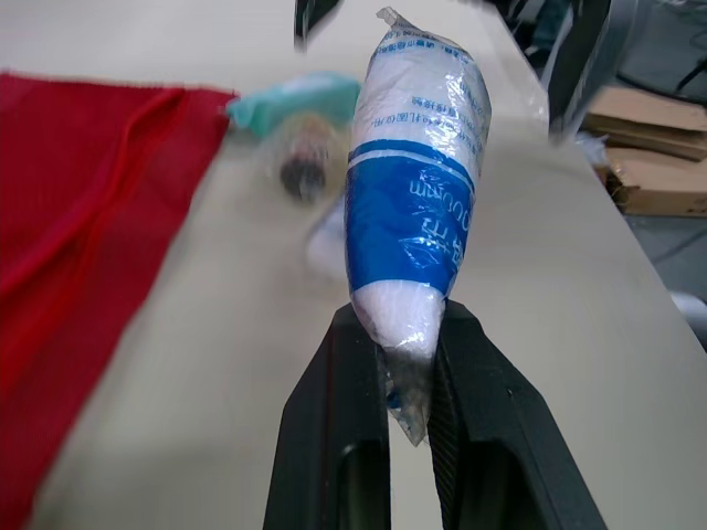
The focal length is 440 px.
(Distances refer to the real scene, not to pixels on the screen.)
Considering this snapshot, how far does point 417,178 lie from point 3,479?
150 mm

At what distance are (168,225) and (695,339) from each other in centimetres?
25.5

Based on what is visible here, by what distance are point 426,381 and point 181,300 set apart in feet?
0.471

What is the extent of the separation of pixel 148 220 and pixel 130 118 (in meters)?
0.096

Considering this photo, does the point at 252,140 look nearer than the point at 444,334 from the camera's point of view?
No

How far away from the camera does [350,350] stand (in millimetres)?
69

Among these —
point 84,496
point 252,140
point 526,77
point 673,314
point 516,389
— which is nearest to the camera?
point 516,389

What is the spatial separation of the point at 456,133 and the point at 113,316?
0.151m

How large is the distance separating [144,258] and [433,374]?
0.550 ft

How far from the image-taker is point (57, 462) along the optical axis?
0.451 ft

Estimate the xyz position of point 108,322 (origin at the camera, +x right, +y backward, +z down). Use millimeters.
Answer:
(-98, -170, 22)

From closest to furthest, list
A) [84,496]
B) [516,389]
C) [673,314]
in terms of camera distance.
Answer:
1. [516,389]
2. [84,496]
3. [673,314]

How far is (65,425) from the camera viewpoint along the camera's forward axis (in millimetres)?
144

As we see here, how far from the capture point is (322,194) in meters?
0.237

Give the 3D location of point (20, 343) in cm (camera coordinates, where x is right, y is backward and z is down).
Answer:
(-12.5, -15.8, 2.8)

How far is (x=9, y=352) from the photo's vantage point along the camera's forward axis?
0.509 ft

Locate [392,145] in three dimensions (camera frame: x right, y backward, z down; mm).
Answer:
(8, -92, -26)

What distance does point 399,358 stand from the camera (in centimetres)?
7.0

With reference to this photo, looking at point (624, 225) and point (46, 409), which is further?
point (624, 225)

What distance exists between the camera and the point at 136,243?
20.0 cm

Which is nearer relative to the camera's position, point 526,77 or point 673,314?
point 673,314

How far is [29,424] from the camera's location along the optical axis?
0.139 m

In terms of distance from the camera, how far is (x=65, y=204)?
0.680 feet
